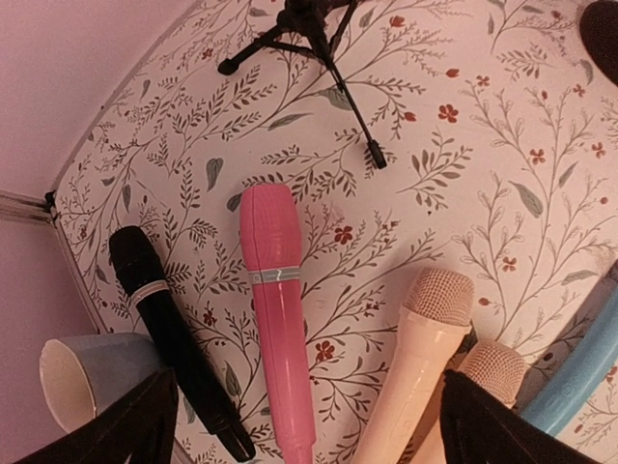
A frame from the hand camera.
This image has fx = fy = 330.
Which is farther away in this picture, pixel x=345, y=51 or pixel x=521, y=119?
pixel x=345, y=51
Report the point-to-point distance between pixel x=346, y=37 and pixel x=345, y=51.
~1.8 cm
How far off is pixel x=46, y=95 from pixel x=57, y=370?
~33.5 cm
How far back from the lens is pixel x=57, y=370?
~20.3 cm
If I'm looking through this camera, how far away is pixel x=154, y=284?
~26.2 cm
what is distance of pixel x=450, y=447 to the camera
~7.9 cm
